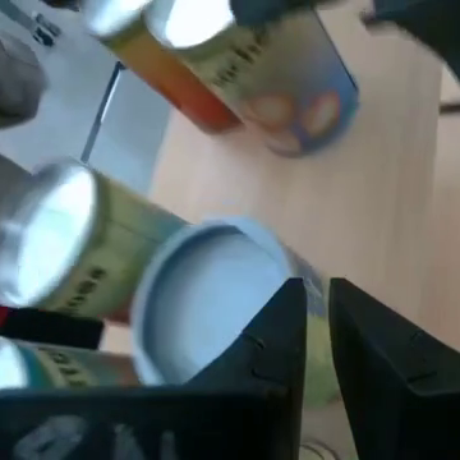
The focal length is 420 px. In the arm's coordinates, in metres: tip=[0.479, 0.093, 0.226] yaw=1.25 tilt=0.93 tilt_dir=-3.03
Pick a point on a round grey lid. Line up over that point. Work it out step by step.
Round grey lid: at (220, 268)
Spot straight below the gripper: (459, 384)
Offset right in the image ≈ -0.039 m
Offset up in the image ≈ 0.018 m
Image right, in the arm's axes = (cos(yaw), sin(yaw)) = (cos(1.25), sin(1.25)) = (0.315, 0.949)
Image up, in the arm's axes = (-sin(yaw), cos(yaw)) = (-0.949, 0.315)
Move = offset right × image right + offset up × image up = -0.039 × (0.315, 0.949) + 0.018 × (-0.949, 0.315) = (-0.029, -0.031) m
Goal = tip + move = (0.479, 0.093) + (-0.029, -0.031) = (0.450, 0.062) m
Length of the move = √((-0.029)² + (-0.031)²) = 0.042 m
Lined up before moving (within 0.02 m)? 0.042 ≥ 0.02, so no
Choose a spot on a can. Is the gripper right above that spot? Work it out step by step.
Can: at (77, 234)
Spot straight below the gripper: (459, 384)
Offset right in the image ≈ -0.095 m
Offset up in the image ≈ 0.036 m
Image right, in the arm's axes = (cos(yaw), sin(yaw)) = (cos(1.25), sin(1.25)) = (0.315, 0.949)
Image up, in the arm's axes = (-sin(yaw), cos(yaw)) = (-0.949, 0.315)
Move = offset right × image right + offset up × image up = -0.095 × (0.315, 0.949) + 0.036 × (-0.949, 0.315) = (-0.064, -0.079) m
Goal = tip + move = (0.479, 0.093) + (-0.064, -0.079) = (0.415, 0.014) m
Length of the move = √((-0.064)² + (-0.079)²) = 0.102 m
Lined up (within 0.02 m)? 0.102 ≥ 0.02, so no
